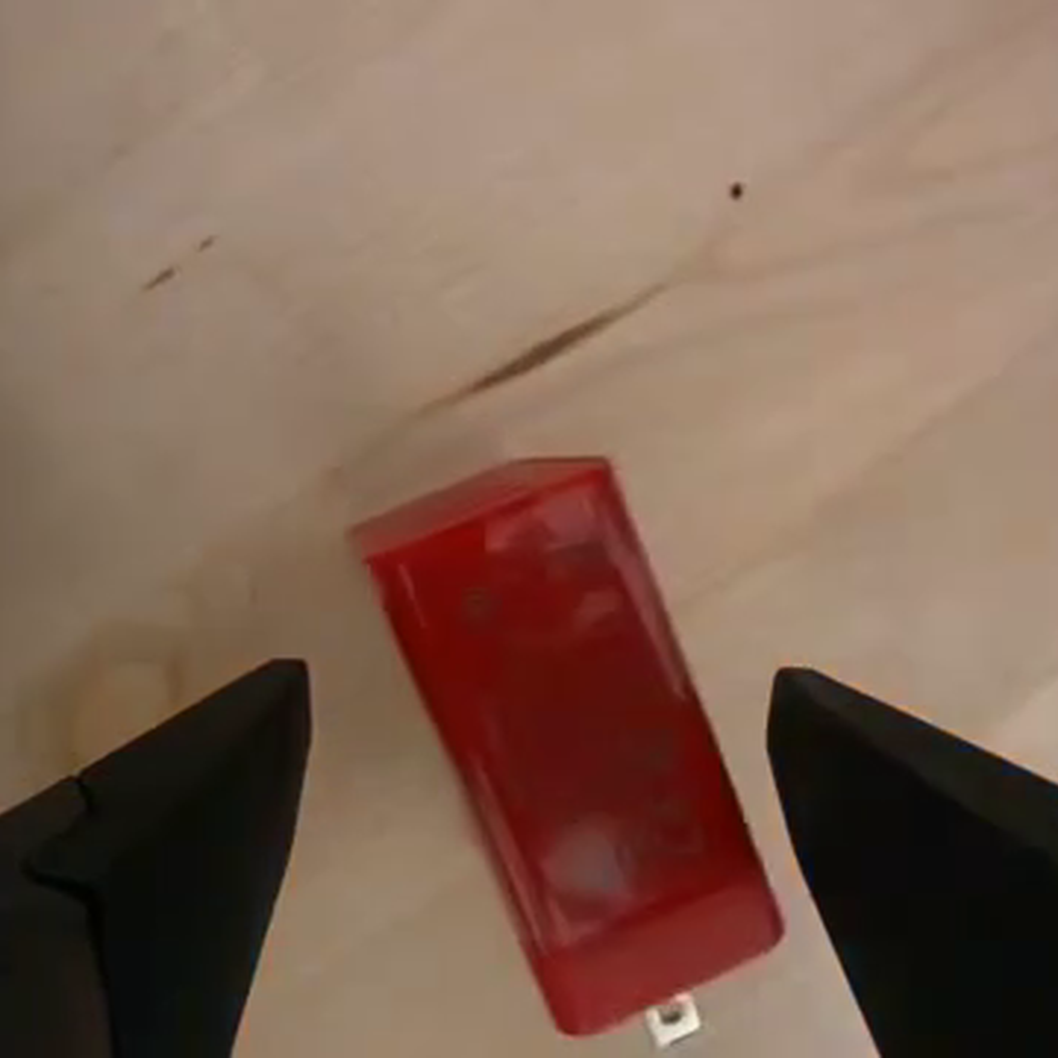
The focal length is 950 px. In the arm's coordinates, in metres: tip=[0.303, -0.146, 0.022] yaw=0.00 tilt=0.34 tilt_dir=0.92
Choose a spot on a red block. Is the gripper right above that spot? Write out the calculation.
Red block: pixel (562, 730)
Spot straight below the gripper: (534, 703)
Gap right in the picture ≈ -0.002 m
Gap up in the picture ≈ 0.002 m
Picture right, in the arm's axes = (cos(yaw), sin(yaw)) = (cos(0.00), sin(0.00)) = (1.000, 0.000)
Picture up, in the arm's axes = (-sin(yaw), cos(yaw)) = (0.000, 1.000)
Move = gap right × picture right + gap up × picture up = -0.002 × (1.000, 0.000) + 0.002 × (0.000, 1.000) = (-0.002, 0.002) m
New position = tip + move = (0.303, -0.146) + (-0.002, 0.002) = (0.301, -0.144) m
Distance to move = √((-0.002)² + 0.002²) = 0.003 m
Lined up (within 0.02 m)? 0.003 < 0.02, so yes
